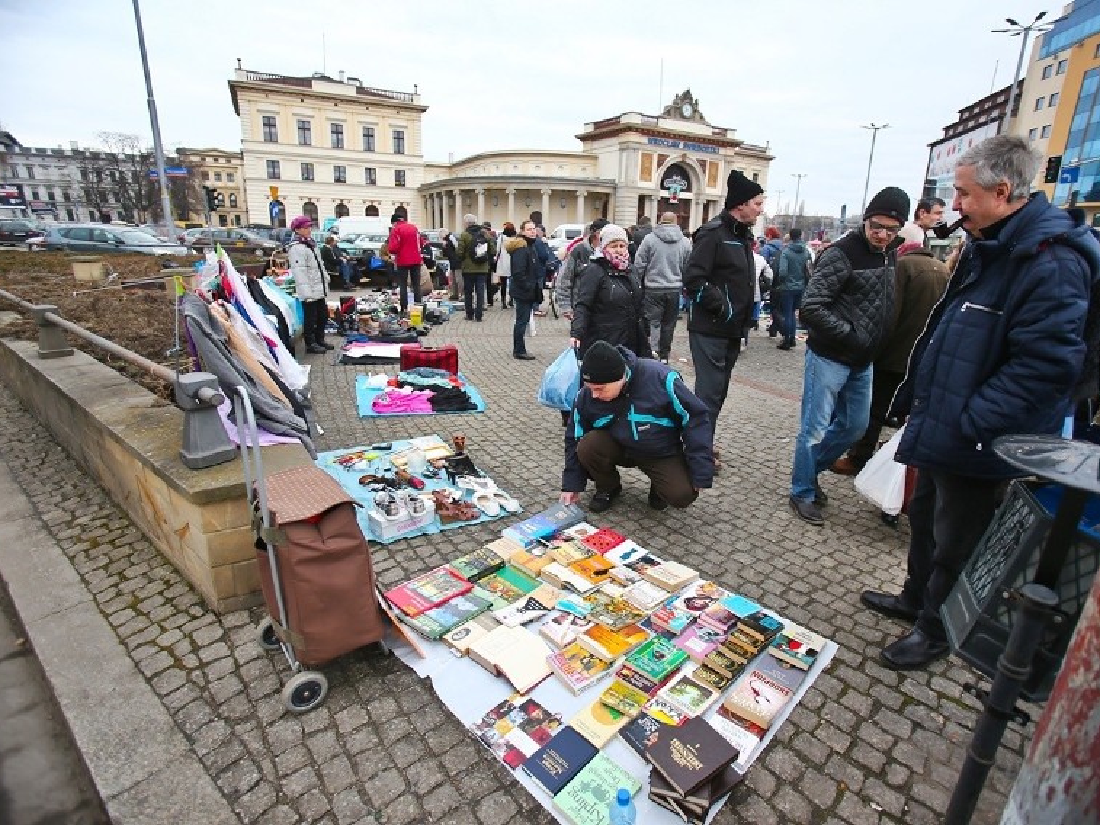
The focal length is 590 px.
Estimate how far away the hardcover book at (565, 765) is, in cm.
208.2
